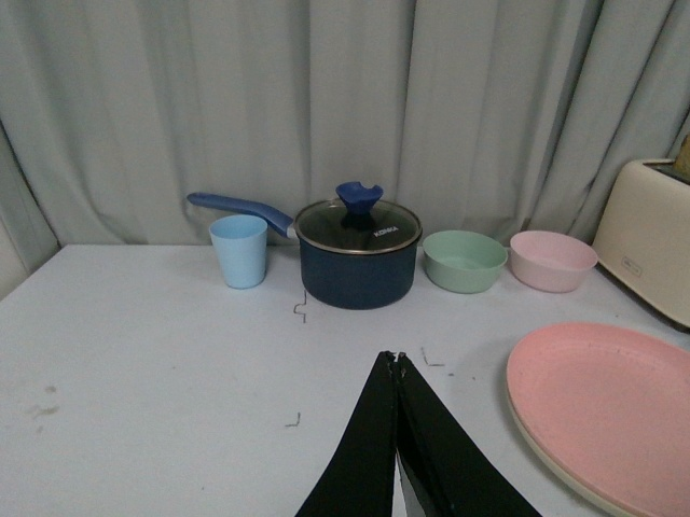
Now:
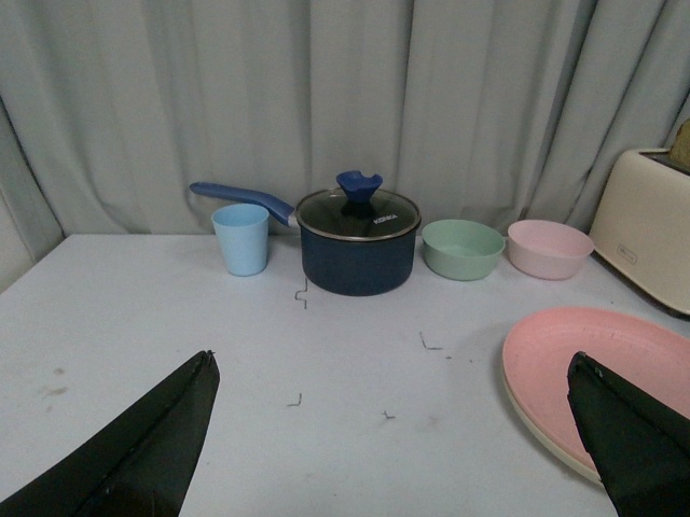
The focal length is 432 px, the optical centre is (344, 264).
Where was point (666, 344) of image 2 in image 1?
[674, 361]
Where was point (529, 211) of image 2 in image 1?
[532, 222]
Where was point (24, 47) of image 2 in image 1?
[18, 57]
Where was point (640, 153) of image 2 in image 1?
[644, 164]
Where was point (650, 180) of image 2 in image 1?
[655, 191]
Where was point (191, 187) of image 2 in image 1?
[188, 198]
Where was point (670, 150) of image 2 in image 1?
[674, 161]
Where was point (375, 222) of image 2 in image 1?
[376, 234]
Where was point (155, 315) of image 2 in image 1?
[151, 329]
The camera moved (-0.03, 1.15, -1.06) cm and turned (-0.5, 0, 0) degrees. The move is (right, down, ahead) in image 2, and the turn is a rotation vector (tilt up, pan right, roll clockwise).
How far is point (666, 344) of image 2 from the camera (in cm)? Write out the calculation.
Match in image 1: (674, 361)
Lens distortion: small
Without the rotation = (674, 361) rotated by (0.5, 0, 0) degrees = (673, 357)
Shift in y = 357 - 344 = 13 px
Pixels from centre = 357 - 264 = 93 px
Depth = (focal length * move down - pixels from centre * move ahead) / shift = (432 * 1.15 - 93 * (-1.06)) / 13 = (496.8 - (-98.58)) / 13 = 595.38 / 13 = 45.8 cm
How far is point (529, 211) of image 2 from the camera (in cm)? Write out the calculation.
Match in image 1: (532, 222)
Lens distortion: small
Without the rotation = (532, 222) rotated by (0.5, 0, 0) degrees = (532, 218)
Shift in y = 218 - 211 = 7 px, too small to triangulate
Estimated depth ~ 69.3 cm
